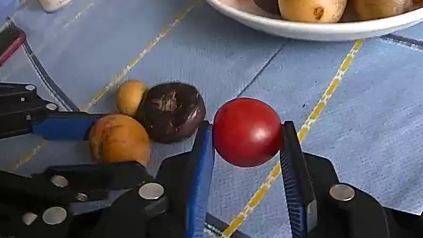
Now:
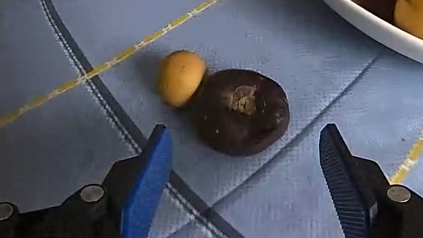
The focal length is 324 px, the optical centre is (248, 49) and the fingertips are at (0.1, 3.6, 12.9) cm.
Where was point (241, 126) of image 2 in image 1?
[167, 119]
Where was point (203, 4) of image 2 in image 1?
[150, 44]
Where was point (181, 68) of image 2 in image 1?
[128, 92]
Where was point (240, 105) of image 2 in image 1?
[167, 107]
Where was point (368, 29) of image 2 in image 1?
[263, 28]
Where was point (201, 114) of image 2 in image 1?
[142, 119]
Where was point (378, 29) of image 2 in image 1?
[267, 25]
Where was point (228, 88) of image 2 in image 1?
[157, 97]
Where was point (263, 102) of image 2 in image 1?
[181, 100]
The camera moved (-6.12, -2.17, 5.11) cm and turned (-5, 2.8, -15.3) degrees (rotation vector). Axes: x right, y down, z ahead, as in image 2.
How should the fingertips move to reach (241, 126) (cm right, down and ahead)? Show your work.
In image 1: (167, 119)
Lens distortion: small
Corrected for the turn = (167, 119) rotated by (5, -2.8, 15.3) degrees = (139, 65)
Parallax in x = 139 - 241 = -102 px
Pixels from centre = 139 - 248 = -109 px
Depth = (focal length · move right - pixels from centre · move ahead) / parallax = (324 · (-6.12) - (-109) · 5.11) / (-102) = (-1982.88 - (-556.99)) / (-102) = -1425.89 / (-102) = 14.0 cm
Right of the camera = (x - centre x) · depth / focal length = (241 - 248) · 14.0 / 324 = -0.3 cm
Down from the camera = (y - centre y) · depth / focal length = (126 - 49) · 14.0 / 324 = 3.3 cm
Offset = (right, down, depth) - fingertips = (-0.3, 3.3, 14.0) - (0.1, 3.6, 12.9) = (-0.4, -0.3, 1.1) cm
Between the fingers? maybe
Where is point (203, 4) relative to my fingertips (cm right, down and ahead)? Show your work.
In image 1: (150, 44)
Lens distortion: small
Corrected for the turn = (150, 44) rotated by (5, -2.8, 15.3) degrees = (140, -13)
Parallax in x = 140 - 203 = -63 px
Pixels from centre = 140 - 248 = -108 px
Depth = (focal length · move right - pixels from centre · move ahead) / parallax = (324 · (-6.12) - (-108) · 5.11) / (-63) = (-1982.88 - (-551.88)) / (-63) = -1431 / (-63) = 22.7 cm
Right of the camera = (x - centre x) · depth / focal length = (203 - 248) · 22.7 / 324 = -3.2 cm
Down from the camera = (y - centre y) · depth / focal length = (4 - 49) · 22.7 / 324 = -3.2 cm
Offset = (right, down, depth) - fingertips = (-3.2, -3.2, 22.7) - (0.1, 3.6, 12.9) = (-3.3, -6.8, 9.8) cm
Between the fingers? no
